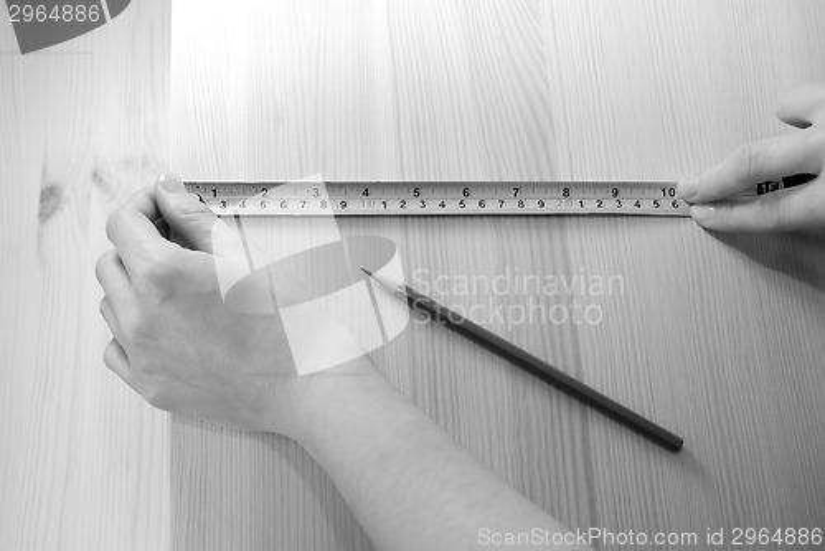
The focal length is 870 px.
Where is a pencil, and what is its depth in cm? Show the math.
Pixel: (530, 363)
Edge pixels: (362, 268), (678, 446)
Span in the image = √((678 - 362)² + (446 - 268)²) = 363 px
Real span ≈ 18.2 cm
Distance = focal length · real span / span in the image = 870 · 18.2 / 363 = 43.6 cm
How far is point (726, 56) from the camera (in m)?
0.499
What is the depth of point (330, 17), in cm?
48.6
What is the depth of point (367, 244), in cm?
45.3
